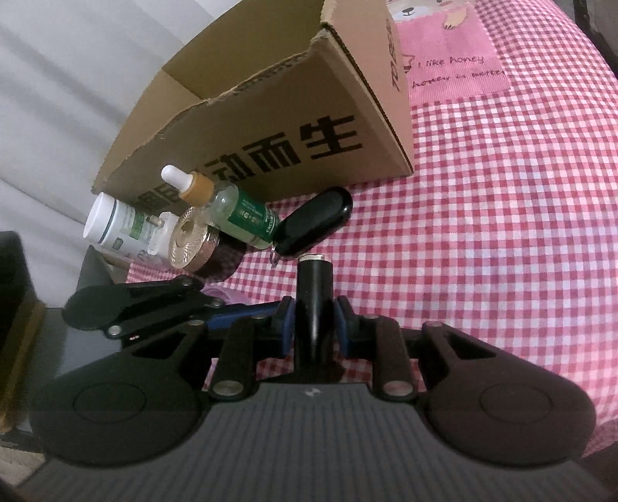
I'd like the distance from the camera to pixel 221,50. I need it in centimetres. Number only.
30.0
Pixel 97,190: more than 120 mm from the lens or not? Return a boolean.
true
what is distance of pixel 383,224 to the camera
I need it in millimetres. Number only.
171
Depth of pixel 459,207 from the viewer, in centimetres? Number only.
14.7
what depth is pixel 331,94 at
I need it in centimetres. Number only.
11.7
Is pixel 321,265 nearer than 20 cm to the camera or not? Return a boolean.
true
